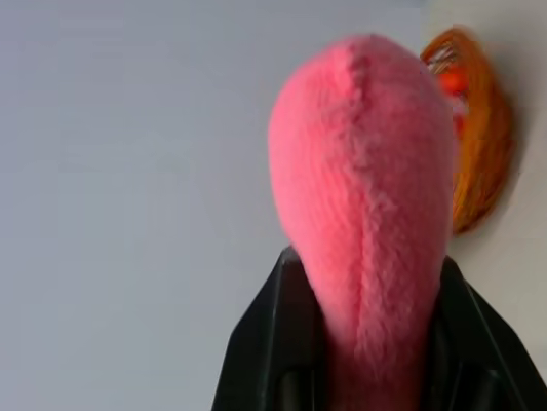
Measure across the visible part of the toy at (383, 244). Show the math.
True size ~ 2.5 cm
Edges: (292, 244), (446, 244)
Size in pixels = 446 - 292 = 154 px
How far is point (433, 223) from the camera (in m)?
0.06
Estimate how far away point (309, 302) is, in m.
0.07
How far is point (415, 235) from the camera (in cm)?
6.1
